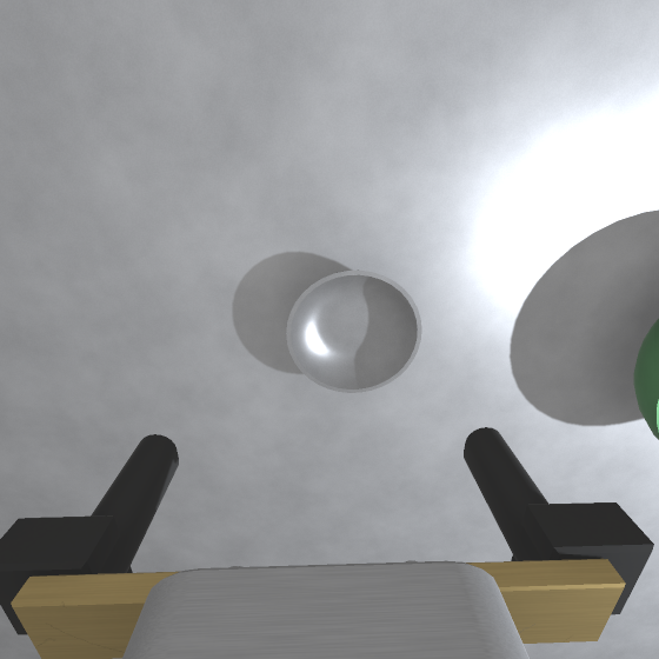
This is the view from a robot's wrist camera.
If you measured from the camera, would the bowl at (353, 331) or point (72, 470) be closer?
the bowl at (353, 331)
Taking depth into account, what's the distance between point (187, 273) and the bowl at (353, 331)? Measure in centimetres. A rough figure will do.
approximately 13 centimetres
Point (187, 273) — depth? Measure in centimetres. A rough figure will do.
approximately 25 centimetres
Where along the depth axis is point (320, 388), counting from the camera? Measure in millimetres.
approximately 295 millimetres
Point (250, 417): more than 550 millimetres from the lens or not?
no
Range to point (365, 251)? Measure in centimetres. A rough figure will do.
approximately 25 centimetres
